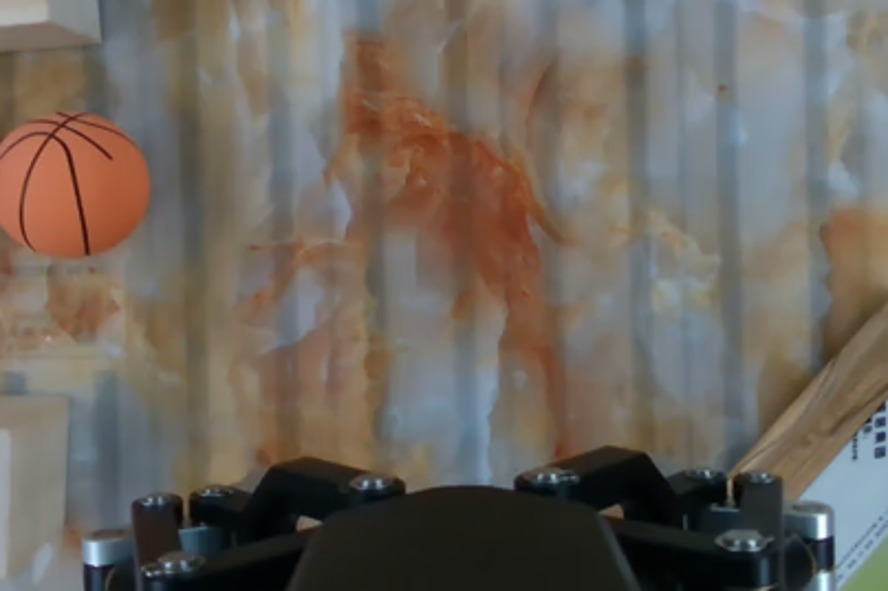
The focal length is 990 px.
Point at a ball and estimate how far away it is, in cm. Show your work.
Position in the image: (69, 175)
Edge pixels: (69, 113), (69, 256)
Span in pixels = 256 - 113 = 143 px
Physical span ≈ 5.7 cm
Distance from the camera = focal length * physical span / span in pixels = 990 * 5.7 / 143 = 39.5 cm
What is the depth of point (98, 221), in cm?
39.7
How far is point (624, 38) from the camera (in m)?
0.449
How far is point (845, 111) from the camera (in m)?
0.451
